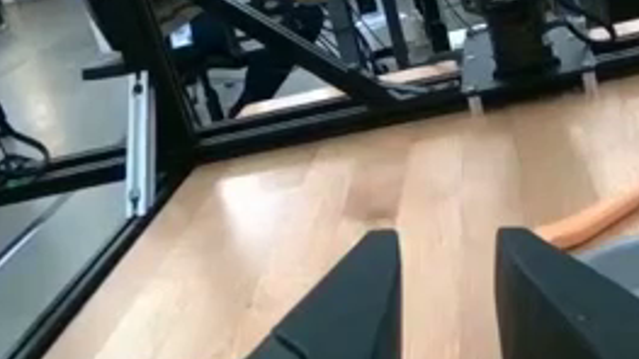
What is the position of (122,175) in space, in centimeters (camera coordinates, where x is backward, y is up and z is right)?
(-85.2, 0.5, -20.5)

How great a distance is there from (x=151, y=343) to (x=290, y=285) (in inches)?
3.71

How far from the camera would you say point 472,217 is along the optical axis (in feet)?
1.788

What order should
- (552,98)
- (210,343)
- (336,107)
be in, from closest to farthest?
(210,343) < (552,98) < (336,107)

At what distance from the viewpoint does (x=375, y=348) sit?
0.232 feet

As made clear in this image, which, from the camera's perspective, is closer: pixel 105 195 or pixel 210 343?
pixel 210 343

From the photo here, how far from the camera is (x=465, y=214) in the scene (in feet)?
1.813

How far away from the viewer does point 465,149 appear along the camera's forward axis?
0.659 m

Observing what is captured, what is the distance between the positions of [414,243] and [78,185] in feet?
1.528

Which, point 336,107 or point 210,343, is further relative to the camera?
point 336,107

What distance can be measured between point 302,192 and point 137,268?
146mm

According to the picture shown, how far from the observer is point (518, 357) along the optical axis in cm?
9.7

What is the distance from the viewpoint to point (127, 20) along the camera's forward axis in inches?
31.30

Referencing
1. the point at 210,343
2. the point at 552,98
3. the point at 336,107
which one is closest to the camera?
the point at 210,343

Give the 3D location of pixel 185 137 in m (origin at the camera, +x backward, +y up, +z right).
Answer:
(-0.828, 0.045, -0.136)

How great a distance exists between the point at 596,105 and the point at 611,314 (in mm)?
631

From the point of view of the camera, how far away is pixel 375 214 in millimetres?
595

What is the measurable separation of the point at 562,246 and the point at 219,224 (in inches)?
11.88

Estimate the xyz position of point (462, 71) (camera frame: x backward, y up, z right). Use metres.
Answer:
(-0.775, 0.108, 0.144)

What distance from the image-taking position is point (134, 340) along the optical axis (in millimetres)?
524

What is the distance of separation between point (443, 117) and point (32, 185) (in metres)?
0.457

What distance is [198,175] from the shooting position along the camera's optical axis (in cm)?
79.8
